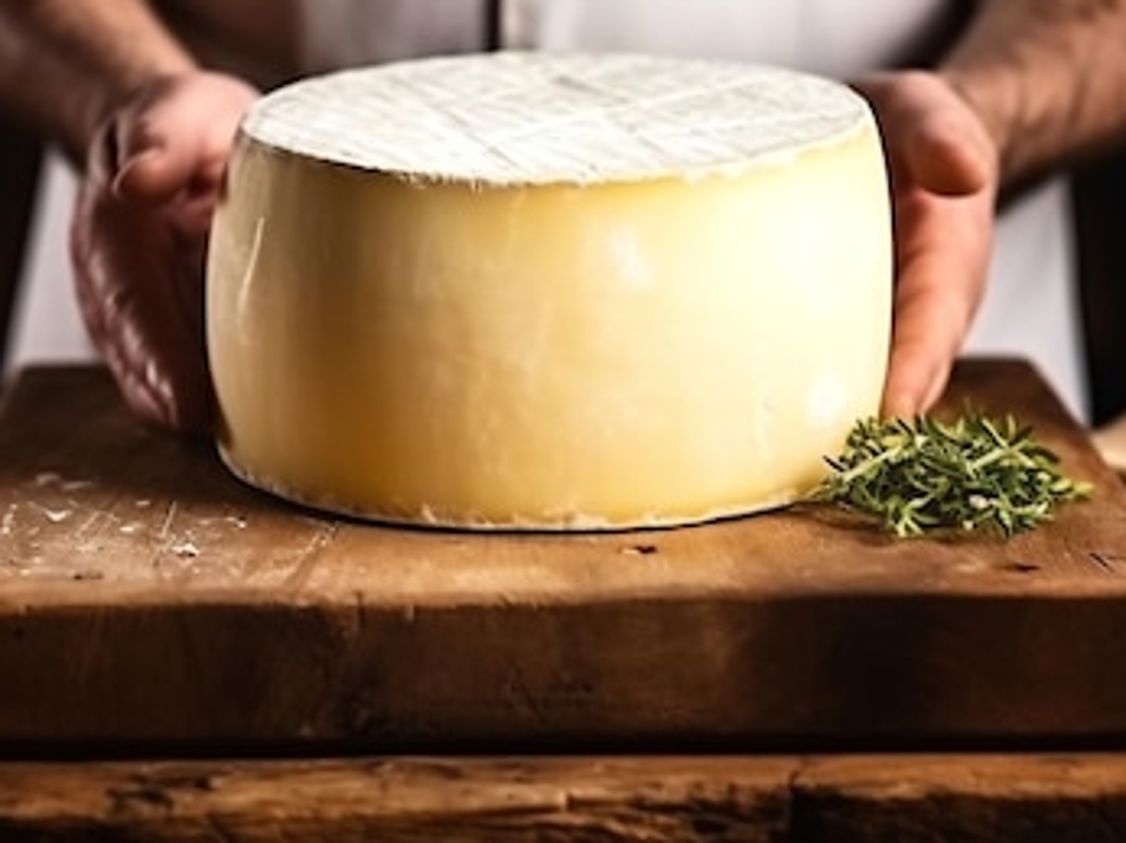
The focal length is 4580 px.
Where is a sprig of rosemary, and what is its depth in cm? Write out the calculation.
Position in the image: (948, 476)
Endpoints: (831, 470), (1088, 483)
Size in pixels = √((1088 − 831)² + (483 − 470)²) = 257 px
True size ≈ 8.6 cm
Distance from the camera = focal length × true size / size in pixels = 4580 × 8.6 / 257 = 153.3 cm
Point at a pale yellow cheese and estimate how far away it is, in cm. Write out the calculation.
Position in the image: (548, 288)
Endpoints: (209, 307), (886, 268)
Size in pixels = √((886 − 209)² + (307 − 268)²) = 678 px
True size ≈ 22.6 cm
Distance from the camera = focal length × true size / size in pixels = 4580 × 22.6 / 678 = 152.7 cm
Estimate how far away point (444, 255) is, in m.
1.512
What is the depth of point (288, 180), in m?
1.542
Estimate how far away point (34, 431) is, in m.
1.654
